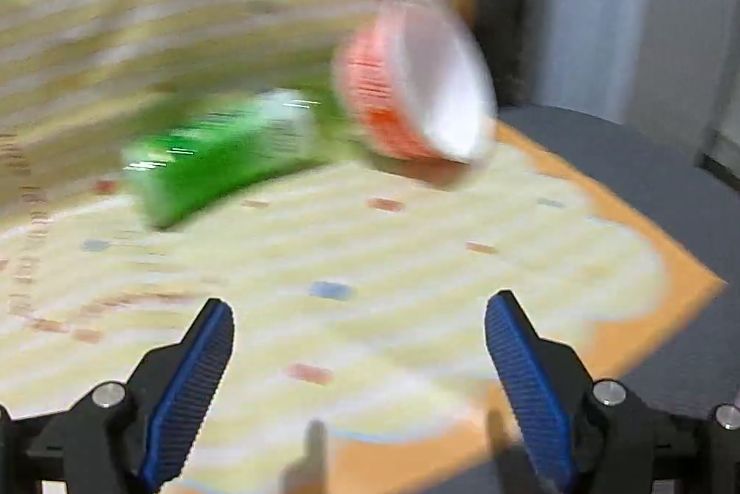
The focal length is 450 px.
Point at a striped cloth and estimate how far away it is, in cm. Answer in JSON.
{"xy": [287, 285], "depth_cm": 26.1}
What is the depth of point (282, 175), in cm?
37.0
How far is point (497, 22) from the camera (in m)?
0.451
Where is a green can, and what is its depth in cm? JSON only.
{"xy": [221, 153], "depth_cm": 33.0}
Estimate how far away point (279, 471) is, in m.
0.165
